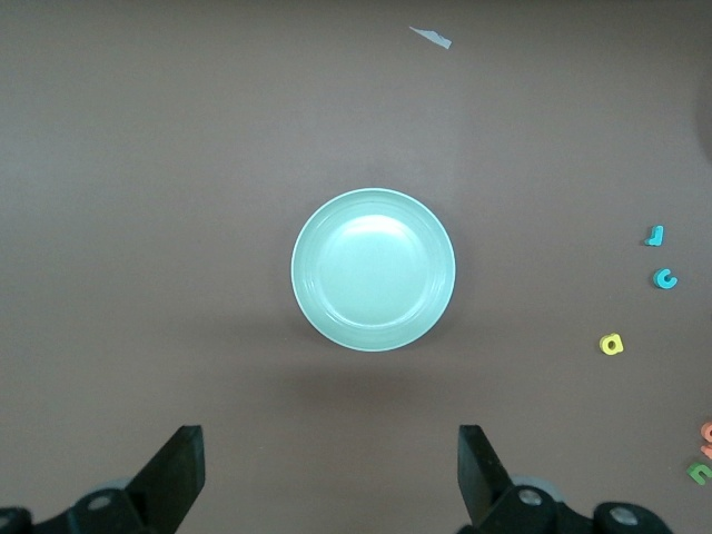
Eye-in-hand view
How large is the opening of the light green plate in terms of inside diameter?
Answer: About 7.3 inches.
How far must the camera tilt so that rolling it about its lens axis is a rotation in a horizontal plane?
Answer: About 4°.
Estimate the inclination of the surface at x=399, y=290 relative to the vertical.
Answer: About 88°.
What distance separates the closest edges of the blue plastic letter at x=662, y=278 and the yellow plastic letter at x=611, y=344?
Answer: About 3.1 inches.
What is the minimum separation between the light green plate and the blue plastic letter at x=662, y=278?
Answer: About 10.0 inches.
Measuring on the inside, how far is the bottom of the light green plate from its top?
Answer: About 0.7 inches.
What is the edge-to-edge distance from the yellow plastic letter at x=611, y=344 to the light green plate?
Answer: About 8.1 inches.
